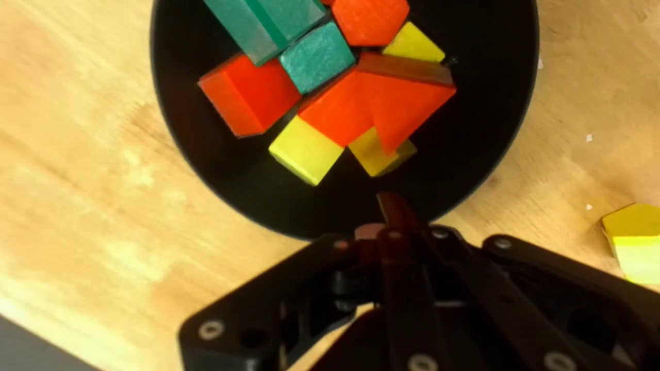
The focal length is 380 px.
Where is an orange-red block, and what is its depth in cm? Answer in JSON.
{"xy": [253, 94], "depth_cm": 19.2}
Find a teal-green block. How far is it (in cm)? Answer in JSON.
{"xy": [317, 57], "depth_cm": 19.3}
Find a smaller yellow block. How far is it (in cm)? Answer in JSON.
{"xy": [303, 150], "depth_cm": 20.7}
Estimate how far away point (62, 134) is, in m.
0.247
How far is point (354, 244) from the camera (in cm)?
12.0
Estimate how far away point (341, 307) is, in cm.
12.3
